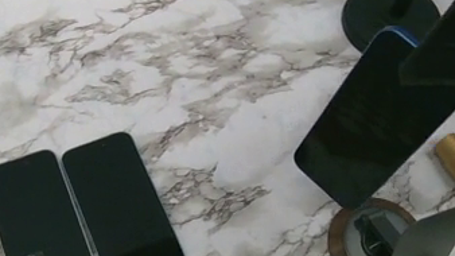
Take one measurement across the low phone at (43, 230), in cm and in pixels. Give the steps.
Actual size: about 6.8 cm
Opposite edges: (3, 245), (77, 218)
Size in the image = sqrt((77 - 3)^2 + (245 - 218)^2) = 79 px
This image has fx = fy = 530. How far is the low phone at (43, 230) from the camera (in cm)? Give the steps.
Depth = focal length * actual size / size in the image = 530 * 6.8 / 79 = 45.6 cm
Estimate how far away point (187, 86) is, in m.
0.544
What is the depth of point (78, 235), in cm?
46.6
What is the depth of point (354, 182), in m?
0.409
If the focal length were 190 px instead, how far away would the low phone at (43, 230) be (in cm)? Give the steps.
Depth = focal length * actual size / size in the image = 190 * 6.8 / 79 = 16.4 cm
